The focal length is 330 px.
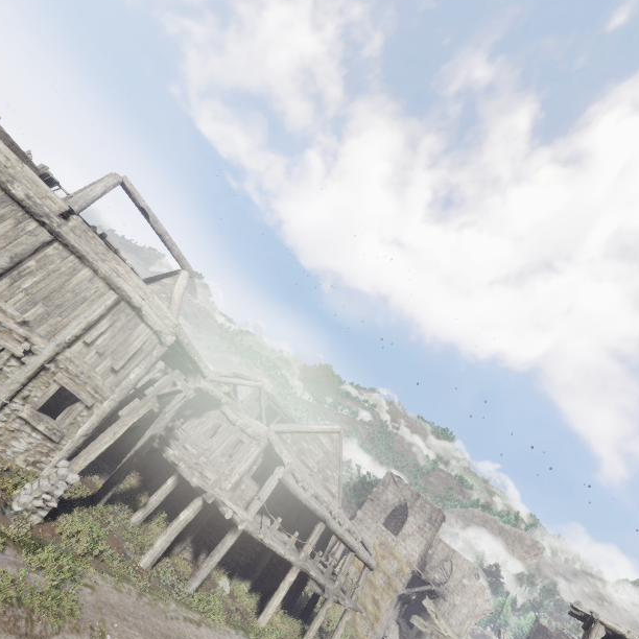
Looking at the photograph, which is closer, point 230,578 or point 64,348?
point 64,348

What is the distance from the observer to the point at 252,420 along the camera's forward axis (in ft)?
57.7

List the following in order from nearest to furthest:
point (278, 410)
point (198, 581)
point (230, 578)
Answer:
point (198, 581) → point (230, 578) → point (278, 410)

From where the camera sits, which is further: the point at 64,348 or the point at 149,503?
the point at 149,503

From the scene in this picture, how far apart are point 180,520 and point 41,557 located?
15.6 feet

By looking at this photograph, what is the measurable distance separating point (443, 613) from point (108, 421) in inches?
1879

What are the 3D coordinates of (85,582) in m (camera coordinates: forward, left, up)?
(7.75, 5.37, -6.03)

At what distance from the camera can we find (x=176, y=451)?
13.5m

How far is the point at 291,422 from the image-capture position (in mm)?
40264

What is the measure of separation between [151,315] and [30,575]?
7.07m

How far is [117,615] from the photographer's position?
7896mm

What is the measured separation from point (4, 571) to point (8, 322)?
5910mm

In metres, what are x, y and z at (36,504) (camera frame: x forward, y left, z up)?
(8.40, 7.01, -4.60)

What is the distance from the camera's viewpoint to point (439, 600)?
40659mm

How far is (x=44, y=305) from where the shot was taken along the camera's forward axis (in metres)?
9.57

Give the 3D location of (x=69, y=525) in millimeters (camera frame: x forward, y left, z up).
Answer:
(9285, 6852, -5672)

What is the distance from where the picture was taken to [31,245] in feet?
29.8

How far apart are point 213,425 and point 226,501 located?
6870mm

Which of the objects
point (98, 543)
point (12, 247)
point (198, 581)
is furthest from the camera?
point (198, 581)

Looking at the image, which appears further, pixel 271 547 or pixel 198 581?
pixel 271 547

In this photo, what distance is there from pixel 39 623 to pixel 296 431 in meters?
12.1

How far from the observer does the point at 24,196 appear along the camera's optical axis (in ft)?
29.1

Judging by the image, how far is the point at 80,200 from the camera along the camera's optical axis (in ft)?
34.8
